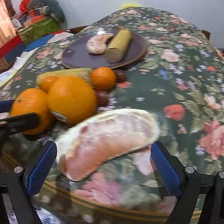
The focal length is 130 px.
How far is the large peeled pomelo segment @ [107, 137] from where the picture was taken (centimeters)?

12.6 cm

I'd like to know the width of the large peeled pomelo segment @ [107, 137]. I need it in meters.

0.049 m

